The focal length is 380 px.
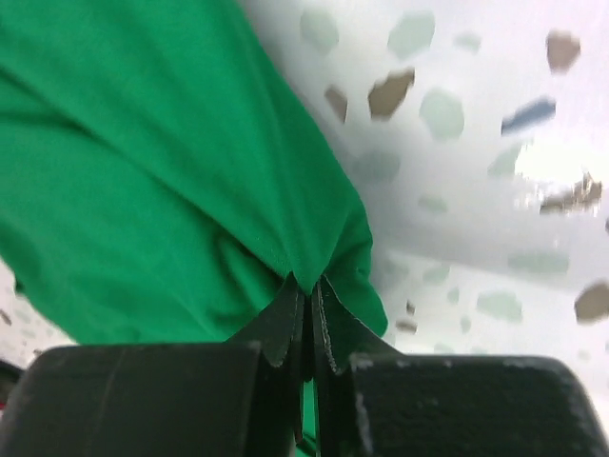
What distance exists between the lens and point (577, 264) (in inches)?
5.47

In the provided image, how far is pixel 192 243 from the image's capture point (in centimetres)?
17.6

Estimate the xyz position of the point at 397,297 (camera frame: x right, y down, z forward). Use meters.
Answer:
(0.040, 0.030, 0.176)

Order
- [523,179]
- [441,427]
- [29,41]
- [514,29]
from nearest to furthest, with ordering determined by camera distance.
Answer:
[441,427] < [514,29] < [523,179] < [29,41]

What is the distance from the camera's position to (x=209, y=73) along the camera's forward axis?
0.454 feet

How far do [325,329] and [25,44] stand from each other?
7.19 inches

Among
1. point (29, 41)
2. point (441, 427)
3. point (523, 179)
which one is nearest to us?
point (441, 427)

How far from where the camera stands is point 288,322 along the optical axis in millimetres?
93

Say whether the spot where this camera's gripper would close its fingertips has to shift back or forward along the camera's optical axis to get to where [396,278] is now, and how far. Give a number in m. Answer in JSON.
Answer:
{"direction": "forward", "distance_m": 0.022}

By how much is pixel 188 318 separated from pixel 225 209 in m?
0.080

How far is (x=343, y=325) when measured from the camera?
9.1cm

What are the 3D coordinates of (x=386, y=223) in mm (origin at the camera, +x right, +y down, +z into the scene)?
(32, -5, 159)

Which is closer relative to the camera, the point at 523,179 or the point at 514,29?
the point at 514,29

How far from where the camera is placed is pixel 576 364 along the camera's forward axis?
0.161 metres

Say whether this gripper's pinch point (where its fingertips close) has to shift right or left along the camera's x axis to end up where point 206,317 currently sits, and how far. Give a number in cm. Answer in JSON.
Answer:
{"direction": "left", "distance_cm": 5.1}

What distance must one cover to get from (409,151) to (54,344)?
0.367 metres

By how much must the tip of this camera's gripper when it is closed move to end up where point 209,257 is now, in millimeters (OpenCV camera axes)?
(-47, -7, 27)

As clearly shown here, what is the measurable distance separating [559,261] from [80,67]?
0.211 meters

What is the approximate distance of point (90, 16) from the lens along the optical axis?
147 mm

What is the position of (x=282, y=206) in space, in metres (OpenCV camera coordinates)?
(-0.011, -0.010, 0.138)

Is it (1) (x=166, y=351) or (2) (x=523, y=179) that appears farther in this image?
(2) (x=523, y=179)

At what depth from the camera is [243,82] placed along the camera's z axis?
0.133 metres

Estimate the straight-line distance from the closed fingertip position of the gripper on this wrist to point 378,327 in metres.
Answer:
0.045

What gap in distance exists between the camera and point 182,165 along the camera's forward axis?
163mm

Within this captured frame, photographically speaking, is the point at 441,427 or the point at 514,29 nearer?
the point at 441,427

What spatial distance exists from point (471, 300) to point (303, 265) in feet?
0.265

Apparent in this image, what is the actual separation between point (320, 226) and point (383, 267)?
1.79 inches
